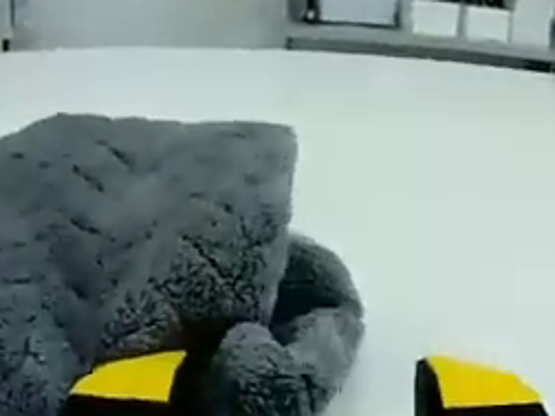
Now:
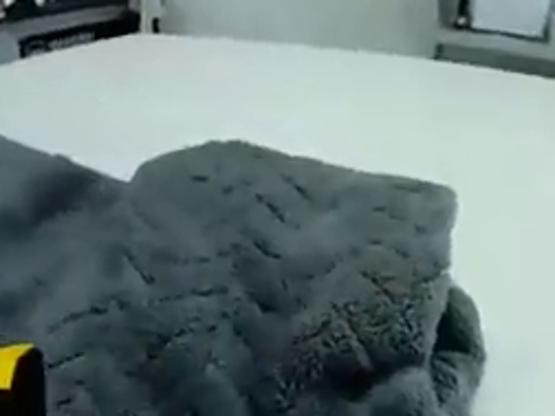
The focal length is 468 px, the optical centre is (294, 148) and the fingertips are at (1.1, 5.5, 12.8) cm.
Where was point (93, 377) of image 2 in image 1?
out of view
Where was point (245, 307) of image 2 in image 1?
[63, 294]
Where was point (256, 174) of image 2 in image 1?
[75, 145]
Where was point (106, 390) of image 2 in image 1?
out of view
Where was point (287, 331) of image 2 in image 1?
[105, 315]
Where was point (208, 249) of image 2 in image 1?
[24, 234]
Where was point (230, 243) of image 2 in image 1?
[47, 224]
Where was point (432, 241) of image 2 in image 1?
[266, 191]
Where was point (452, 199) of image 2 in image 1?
[290, 139]
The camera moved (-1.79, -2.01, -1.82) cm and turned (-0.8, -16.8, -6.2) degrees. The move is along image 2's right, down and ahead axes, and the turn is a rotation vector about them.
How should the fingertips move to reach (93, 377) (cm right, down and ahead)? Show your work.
Same point in image 1: out of view, so can't triangulate
Estimated depth ≈ 14.4 cm
Right of the camera ≈ -7.3 cm
Down from the camera ≈ 8.4 cm
From the fingertips = (right, down, depth) - fingertips = (-7.3, 8.4, 14.4) - (1.1, 5.5, 12.8) = (-8.4, 2.9, 1.6) cm
Between the fingers? no
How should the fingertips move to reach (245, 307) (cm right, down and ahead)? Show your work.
Same point in image 1: (63, 294)
Lens distortion: too large to triangulate
Estimated depth ≈ 15.6 cm
Right of the camera ≈ -1.7 cm
Down from the camera ≈ 5.6 cm
From the fingertips = (right, down, depth) - fingertips = (-1.7, 5.6, 15.6) - (1.1, 5.5, 12.8) = (-2.8, 0.1, 2.8) cm
Between the fingers? no
